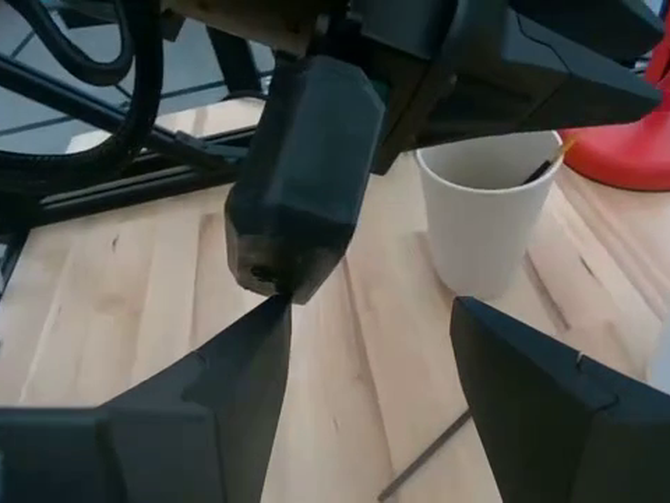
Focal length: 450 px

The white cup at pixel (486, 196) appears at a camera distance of 25.7 cm.
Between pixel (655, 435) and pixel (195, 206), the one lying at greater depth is pixel (195, 206).
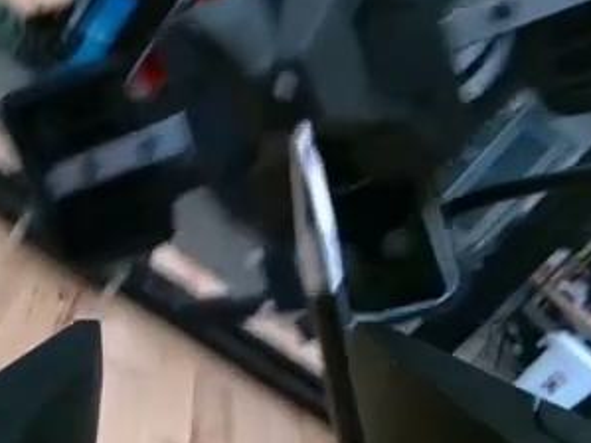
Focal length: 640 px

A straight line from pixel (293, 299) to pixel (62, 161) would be 8.8 cm long.
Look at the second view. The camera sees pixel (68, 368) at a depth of 8.1 cm.
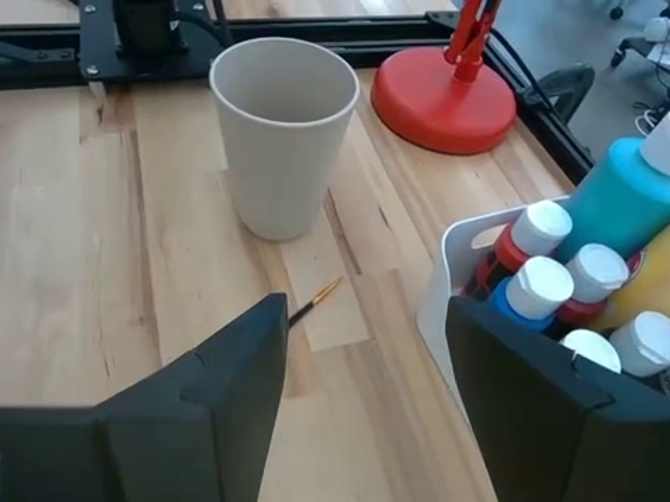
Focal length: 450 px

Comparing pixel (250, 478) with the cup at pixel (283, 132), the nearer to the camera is pixel (250, 478).
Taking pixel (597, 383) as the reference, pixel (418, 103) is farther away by 36.6 cm.
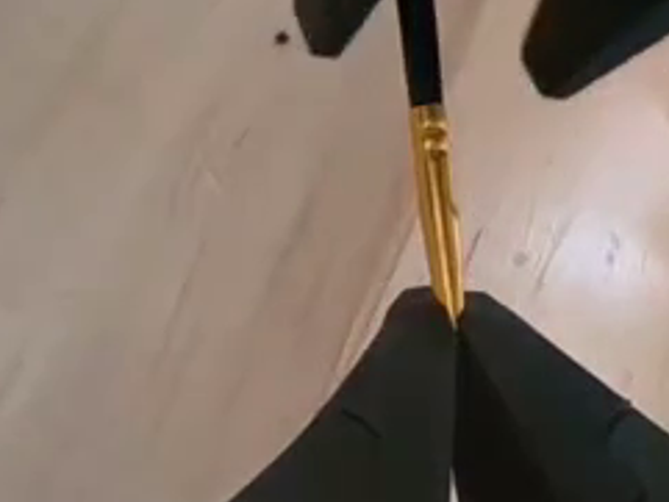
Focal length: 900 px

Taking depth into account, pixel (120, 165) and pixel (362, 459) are 8.4 cm apart.
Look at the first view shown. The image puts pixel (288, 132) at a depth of 7.5 cm.
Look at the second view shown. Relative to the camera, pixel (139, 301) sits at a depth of 64.5 cm.
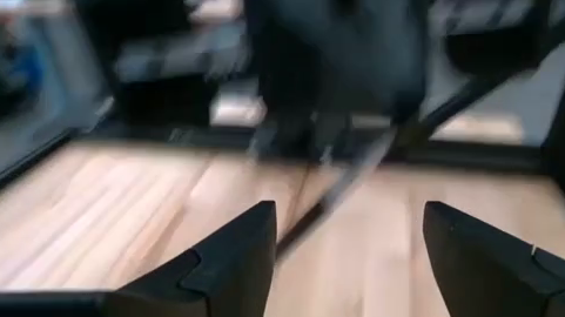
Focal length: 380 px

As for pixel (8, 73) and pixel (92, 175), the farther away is pixel (8, 73).
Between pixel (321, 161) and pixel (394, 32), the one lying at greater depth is pixel (321, 161).
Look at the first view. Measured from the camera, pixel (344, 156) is 7.6 cm away.
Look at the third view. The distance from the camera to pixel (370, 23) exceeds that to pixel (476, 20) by 12.5 cm.
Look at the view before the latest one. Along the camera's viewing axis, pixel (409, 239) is 17.3 cm out.
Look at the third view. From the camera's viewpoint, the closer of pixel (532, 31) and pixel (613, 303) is pixel (613, 303).
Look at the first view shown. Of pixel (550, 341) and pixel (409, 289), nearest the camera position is pixel (550, 341).
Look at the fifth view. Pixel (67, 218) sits 48.0 cm from the camera.
